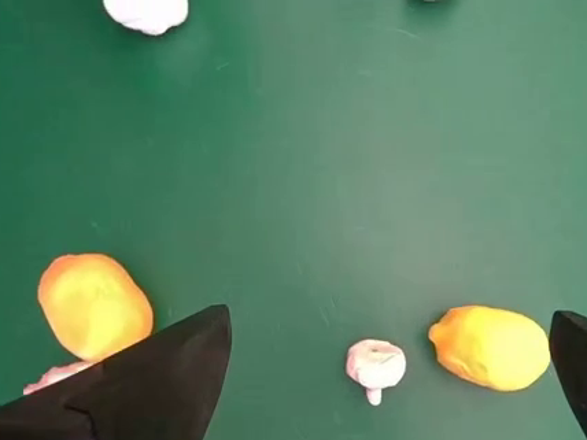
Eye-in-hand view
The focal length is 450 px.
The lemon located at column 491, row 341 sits six inches from the gripper's fingertips.
